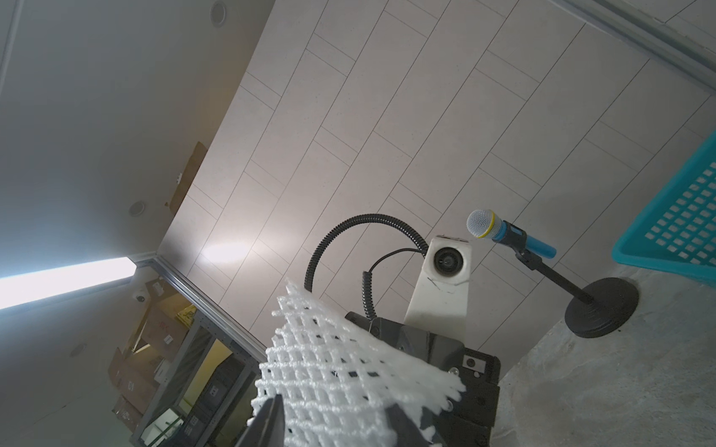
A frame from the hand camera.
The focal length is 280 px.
Depth of pixel 650,330 from the viewer? In meters, please. Round it. Digits only.
Answer:
0.44
Depth of pixel 109,16 from the viewer? In meters, please. Round it. Digits only.
Answer:
0.93
Depth of pixel 257,341 from the viewer? In meters, please. Round it. Digits only.
Answer:
0.82
Depth of pixel 415,301 from the viewer? In meters, please. Round it. Digits only.
Answer:
0.26
Depth of pixel 93,65 from the viewer? In meters, please. Round it. Digits only.
Answer:
0.95
Depth of pixel 540,239 from the viewer? In meters, please. Round it. Digits only.
Answer:
0.67
Checking: how far is pixel 415,112 from my camera right now? In meters, please. Round it. Digits only.
Answer:
0.70
Can you estimate how far pixel 415,301 is from pixel 650,330? In meters, please. Round it. Digits only.
Answer:
0.41
